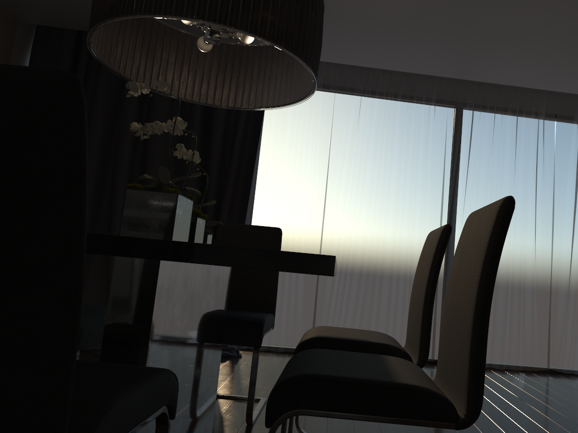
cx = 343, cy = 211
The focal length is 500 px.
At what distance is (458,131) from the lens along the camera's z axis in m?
4.77

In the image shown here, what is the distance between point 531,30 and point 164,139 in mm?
3020

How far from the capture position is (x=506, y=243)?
4.65 meters

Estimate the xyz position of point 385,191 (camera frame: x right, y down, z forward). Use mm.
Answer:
(387, -188, 4613)

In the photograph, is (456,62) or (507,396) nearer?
(507,396)

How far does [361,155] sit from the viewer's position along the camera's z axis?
4608mm

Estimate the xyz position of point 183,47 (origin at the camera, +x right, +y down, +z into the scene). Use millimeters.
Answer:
(-528, -543, 1643)

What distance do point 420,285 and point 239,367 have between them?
2040mm

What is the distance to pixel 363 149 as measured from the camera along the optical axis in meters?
4.62

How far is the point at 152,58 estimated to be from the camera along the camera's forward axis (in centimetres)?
176

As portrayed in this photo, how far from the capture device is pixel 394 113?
4.75 meters

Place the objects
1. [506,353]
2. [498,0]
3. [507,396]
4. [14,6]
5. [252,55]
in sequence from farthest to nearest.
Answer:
[506,353] → [14,6] → [507,396] → [498,0] → [252,55]

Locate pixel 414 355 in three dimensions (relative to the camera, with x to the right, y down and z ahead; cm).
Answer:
(28, 56, 194)

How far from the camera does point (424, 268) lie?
6.63 feet

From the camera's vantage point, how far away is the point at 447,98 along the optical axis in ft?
15.8

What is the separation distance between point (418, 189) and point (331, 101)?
1.16 m

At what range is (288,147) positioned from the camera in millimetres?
4590

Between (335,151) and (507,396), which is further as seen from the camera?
(335,151)

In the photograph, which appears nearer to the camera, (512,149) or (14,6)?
(14,6)

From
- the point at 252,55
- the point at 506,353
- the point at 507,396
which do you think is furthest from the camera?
the point at 506,353

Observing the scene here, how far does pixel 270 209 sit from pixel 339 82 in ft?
4.51

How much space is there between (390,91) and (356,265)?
1678 millimetres

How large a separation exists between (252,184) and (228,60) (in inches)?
110
